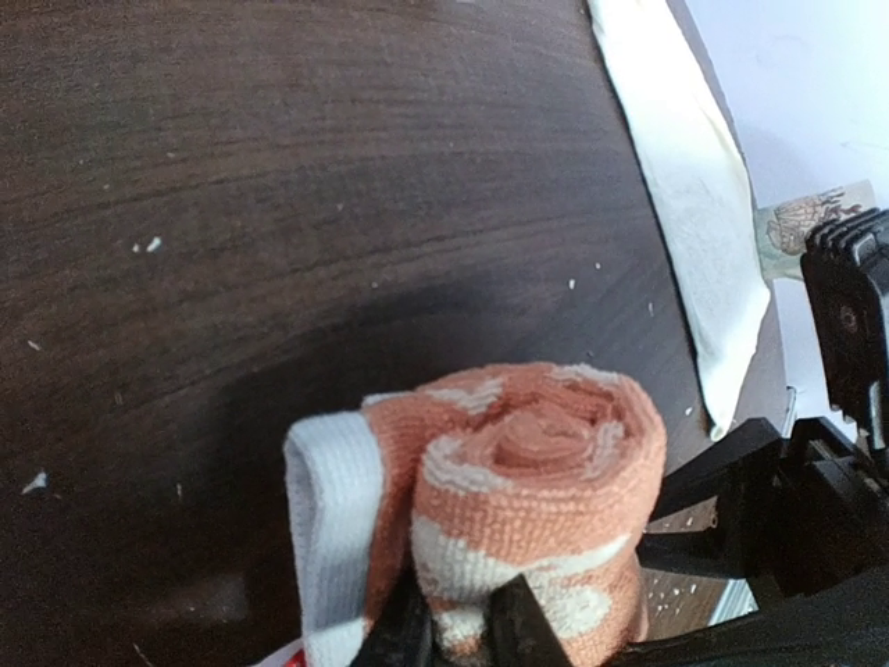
Measured from the camera, the orange towel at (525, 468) is 0.072 m away.
Horizontally, the orange towel is offset from the gripper to the right.
Per the wrist feed, pointing the jaws at the orange towel needs a move up.
